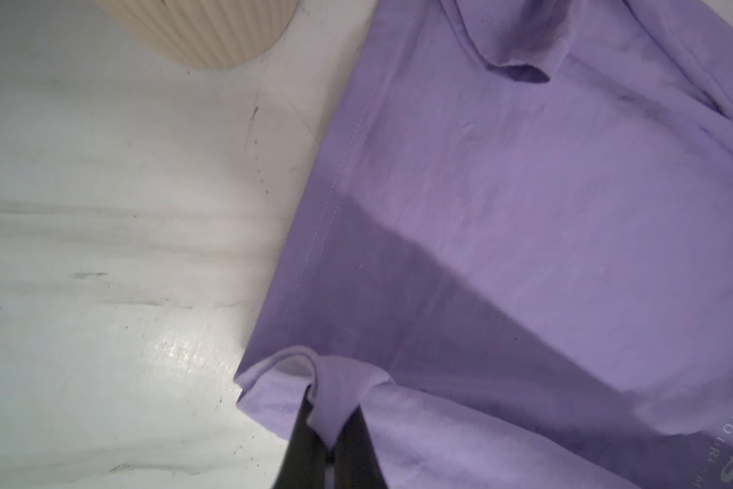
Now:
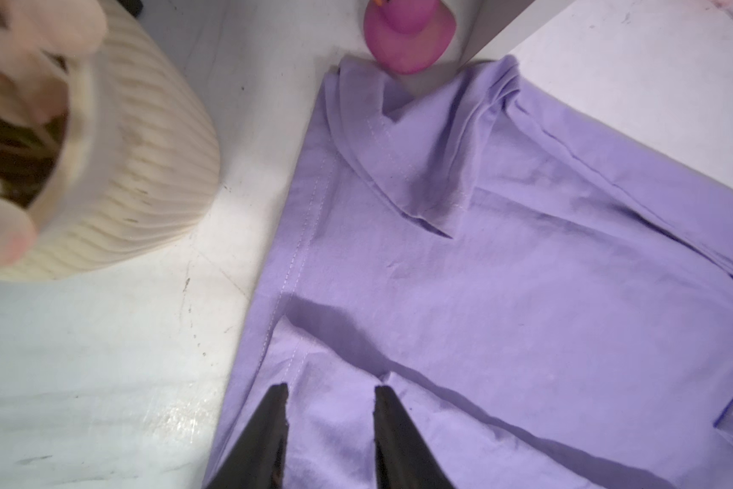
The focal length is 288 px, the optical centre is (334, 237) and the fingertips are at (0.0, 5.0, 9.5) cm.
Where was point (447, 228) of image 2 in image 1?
[546, 66]
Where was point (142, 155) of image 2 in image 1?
out of view
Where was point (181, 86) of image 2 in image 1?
out of view
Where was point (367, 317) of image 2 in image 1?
[434, 176]
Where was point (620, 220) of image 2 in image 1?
[701, 111]
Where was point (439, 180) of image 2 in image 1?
[536, 25]
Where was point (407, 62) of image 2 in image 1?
out of view
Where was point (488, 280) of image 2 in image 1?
[560, 155]
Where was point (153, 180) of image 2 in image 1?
out of view
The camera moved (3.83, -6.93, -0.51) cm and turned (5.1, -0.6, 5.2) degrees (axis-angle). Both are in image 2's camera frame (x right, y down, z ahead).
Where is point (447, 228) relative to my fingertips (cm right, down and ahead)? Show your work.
Match in image 1: (546, 66)
Lens distortion: small
Without the rotation = (546, 66) rotated by (-5.1, 0.6, -5.2) degrees = (525, 80)
Shift in y = 80 - 228 = -148 px
Pixels from centre = 80 - 237 = -157 px
Depth = (focal length * move down - pixels from centre * move ahead) / shift = (288 * (-6.93) - (-157) * (-0.51)) / (-148) = (-1995.84 - 80.07) / (-148) = -2075.91 / (-148) = 14.0 cm
Right of the camera = (x - centre x) * depth / focal length = (447 - 334) * 14.0 / 288 = 5.5 cm
Down from the camera = (y - centre y) * depth / focal length = (228 - 237) * 14.0 / 288 = -0.4 cm
Offset = (right, down, depth) - fingertips = (5.5, -0.4, 14.0) - (0.0, 5.0, 9.5) = (5.5, -5.4, 4.5) cm
Between the fingers? no
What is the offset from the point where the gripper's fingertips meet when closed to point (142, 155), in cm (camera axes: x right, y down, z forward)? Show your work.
Match in image 1: out of view, so can't triangulate
Depth by eye ~ 9.1 cm
Right of the camera ~ -6.1 cm
Down from the camera ~ -2.4 cm
Offset = (right, down, depth) - fingertips = (-6.1, -2.4, 9.1) - (0.0, 5.0, 9.5) = (-6.1, -7.4, -0.4) cm
Between the fingers? no
